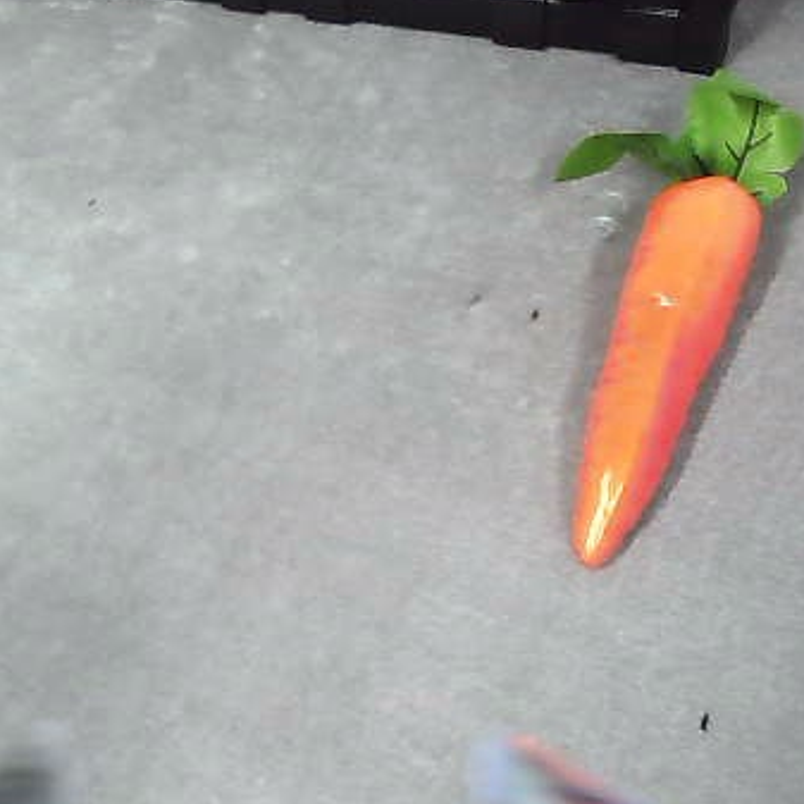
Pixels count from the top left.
1. The carrot at (740, 141): how far in front of the fingers, along the direction the hand points (centimetres)?
28.6 cm
2. Give the two-axis move, ignoring depth, that centers the gripper on the carrot at (740, 141). [centimetres]
Right 16.1 cm, up 7.0 cm
